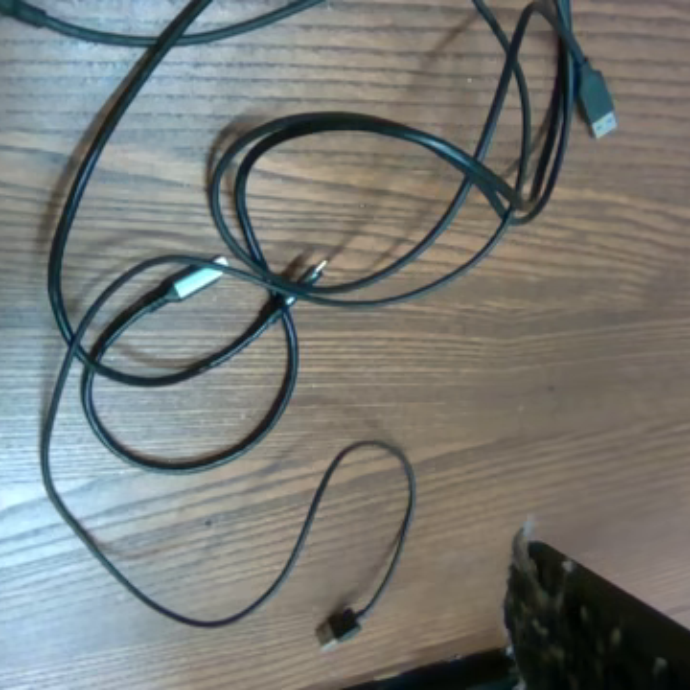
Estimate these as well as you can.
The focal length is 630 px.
**Question:** If the hand keeps moving straight where it points, how far until the fingertips are level with the plug @ (593, 96)?
A. 27.9cm
B. 15.5cm
**Answer:** A. 27.9cm

**Question:** How far laterally do the gripper fingers have to travel to be aligned with the plug @ (593, 96)?
A. 17.9cm right
B. 17.9cm left
**Answer:** A. 17.9cm right

**Question:** wrist cam: the plug @ (593, 96) above or below the jaws' center line, how far
A. 4.7cm down
B. 4.7cm up
**Answer:** B. 4.7cm up

